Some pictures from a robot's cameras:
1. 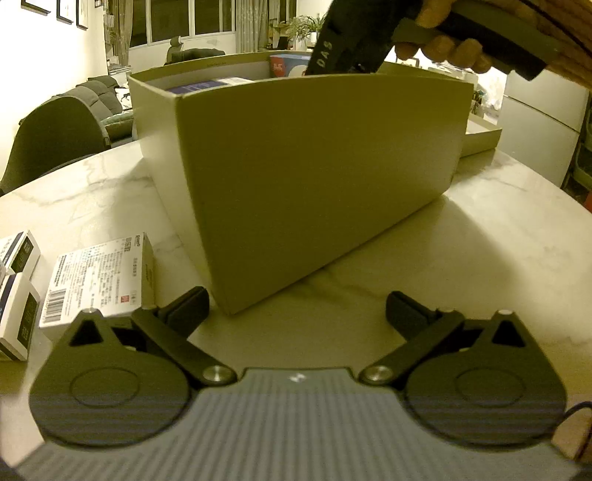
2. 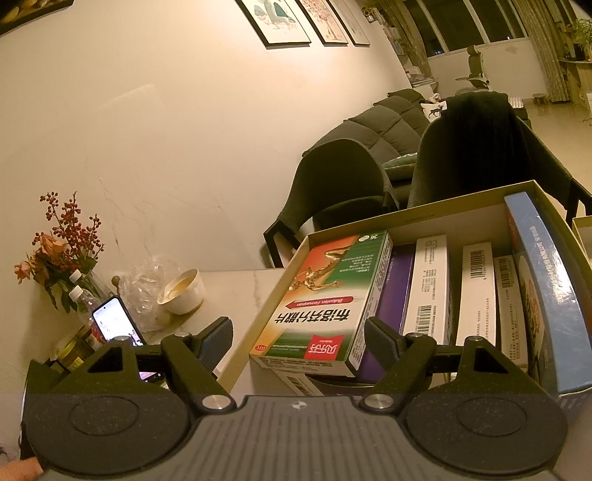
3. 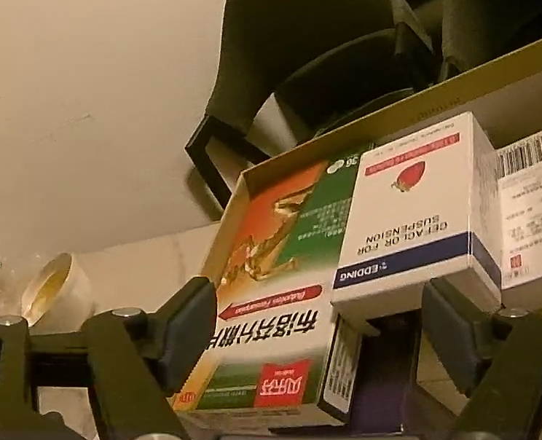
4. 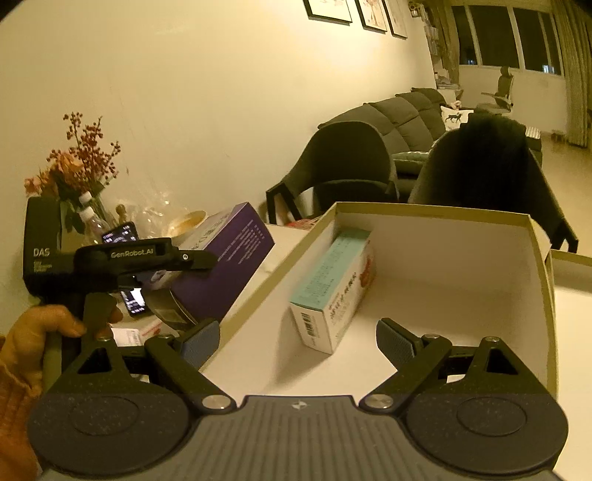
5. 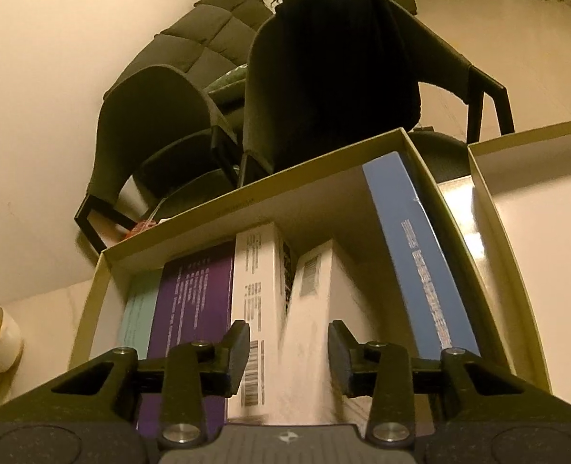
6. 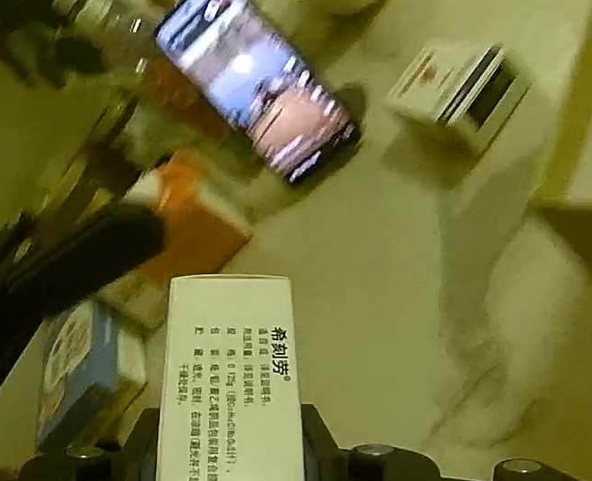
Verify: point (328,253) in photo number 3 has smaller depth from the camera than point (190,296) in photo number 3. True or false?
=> false
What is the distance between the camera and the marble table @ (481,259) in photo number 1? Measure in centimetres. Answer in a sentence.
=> The distance from the camera to the marble table @ (481,259) in photo number 1 is 17.0cm.
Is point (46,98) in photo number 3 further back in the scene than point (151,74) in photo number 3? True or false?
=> false
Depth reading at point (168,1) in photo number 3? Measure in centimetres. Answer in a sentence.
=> Seen from the camera, point (168,1) in photo number 3 lies at a depth of 112.8cm.
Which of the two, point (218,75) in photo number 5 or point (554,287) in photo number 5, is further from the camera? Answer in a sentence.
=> Measured from the camera, the farther of point (218,75) in photo number 5 and point (554,287) in photo number 5 is point (218,75) in photo number 5.
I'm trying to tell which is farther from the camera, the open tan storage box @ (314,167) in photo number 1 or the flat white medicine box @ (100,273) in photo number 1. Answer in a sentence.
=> Out of the open tan storage box @ (314,167) in photo number 1 and the flat white medicine box @ (100,273) in photo number 1, the one further from the camera is the flat white medicine box.
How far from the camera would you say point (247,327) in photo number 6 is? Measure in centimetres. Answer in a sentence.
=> The depth of point (247,327) in photo number 6 is 12.1cm.
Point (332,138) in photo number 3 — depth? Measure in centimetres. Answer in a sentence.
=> The camera sees point (332,138) in photo number 3 at a depth of 27.6cm.
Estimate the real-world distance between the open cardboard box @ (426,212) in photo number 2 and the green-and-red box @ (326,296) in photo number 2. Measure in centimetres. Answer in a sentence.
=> Measured point to point, the open cardboard box @ (426,212) in photo number 2 and the green-and-red box @ (326,296) in photo number 2 are 11.8cm apart.
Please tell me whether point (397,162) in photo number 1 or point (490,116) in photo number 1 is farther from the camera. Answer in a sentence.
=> Depth comparison of point (397,162) in photo number 1 and point (490,116) in photo number 1: the farther is point (490,116) in photo number 1.
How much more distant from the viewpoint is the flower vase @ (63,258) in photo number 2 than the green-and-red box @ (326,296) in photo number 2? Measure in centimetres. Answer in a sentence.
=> The difference in camera distance, the flower vase @ (63,258) in photo number 2 minus the green-and-red box @ (326,296) in photo number 2, is 23.9cm.
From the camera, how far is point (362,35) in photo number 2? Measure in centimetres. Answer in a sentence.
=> The camera is separated from point (362,35) in photo number 2 by 215.8cm.
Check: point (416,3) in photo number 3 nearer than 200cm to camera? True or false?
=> true
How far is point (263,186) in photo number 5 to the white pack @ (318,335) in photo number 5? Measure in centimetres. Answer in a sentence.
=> The straight-line distance between point (263,186) in photo number 5 and the white pack @ (318,335) in photo number 5 is 9.7cm.
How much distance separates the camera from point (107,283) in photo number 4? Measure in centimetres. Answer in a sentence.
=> From the lens, point (107,283) in photo number 4 is about 18.4cm away.
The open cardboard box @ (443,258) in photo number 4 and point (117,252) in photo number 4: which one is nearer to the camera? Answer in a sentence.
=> Of point (117,252) in photo number 4 and the open cardboard box @ (443,258) in photo number 4, the one nearer the lens is point (117,252) in photo number 4.
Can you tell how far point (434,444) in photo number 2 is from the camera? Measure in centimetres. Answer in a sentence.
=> Looking through the camera, point (434,444) in photo number 2 is about 4.0cm away.
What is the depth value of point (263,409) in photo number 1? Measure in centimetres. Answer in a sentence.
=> Looking through the camera, point (263,409) in photo number 1 is about 4.7cm away.
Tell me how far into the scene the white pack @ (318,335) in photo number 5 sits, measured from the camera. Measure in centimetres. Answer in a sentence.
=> Measured from the camera, the white pack @ (318,335) in photo number 5 is 16.8cm away.
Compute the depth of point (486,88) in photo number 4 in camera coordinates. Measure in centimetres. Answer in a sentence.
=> The distance between the lens and point (486,88) in photo number 4 is 281.5cm.
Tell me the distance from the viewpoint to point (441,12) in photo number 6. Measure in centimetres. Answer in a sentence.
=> Point (441,12) in photo number 6 is at a depth of 50.7cm.
